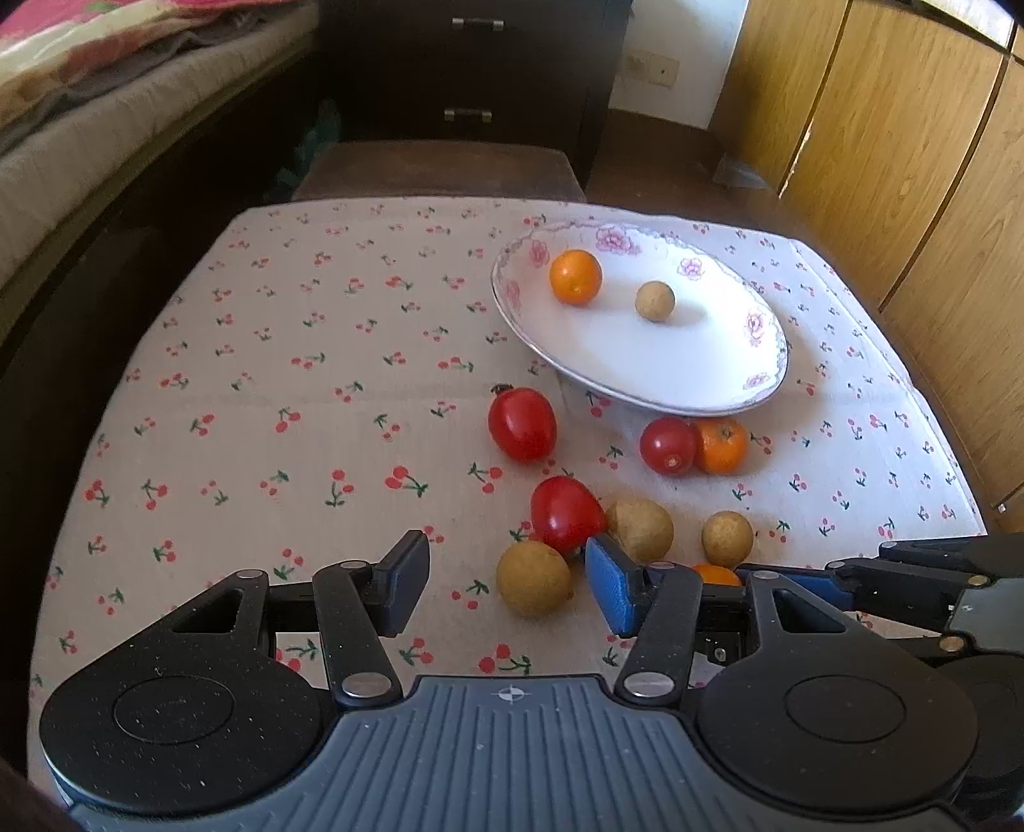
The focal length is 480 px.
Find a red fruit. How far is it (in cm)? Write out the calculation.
Position in the image: (520, 417)
Edge pixels: (518, 388), (526, 460)
Span in the image = √((526 − 518)² + (460 − 388)²) = 72 px
Real span ≈ 3.2 cm
Distance from the camera = focal length × real span ÷ span in the image = 480 × 3.2 ÷ 72 = 21.3 cm
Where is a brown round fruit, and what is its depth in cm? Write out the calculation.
Position in the image: (535, 582)
Edge pixels: (496, 579), (571, 579)
Span in the image = 571 − 496 = 75 px
Real span ≈ 2.8 cm
Distance from the camera = focal length × real span ÷ span in the image = 480 × 2.8 ÷ 75 = 17.9 cm
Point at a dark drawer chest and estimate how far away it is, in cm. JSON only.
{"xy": [492, 70], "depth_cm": 71.4}
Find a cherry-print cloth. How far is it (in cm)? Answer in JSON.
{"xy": [296, 414], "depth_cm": 22.1}
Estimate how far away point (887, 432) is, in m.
0.270
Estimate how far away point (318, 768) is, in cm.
4.3
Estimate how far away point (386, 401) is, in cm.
23.4
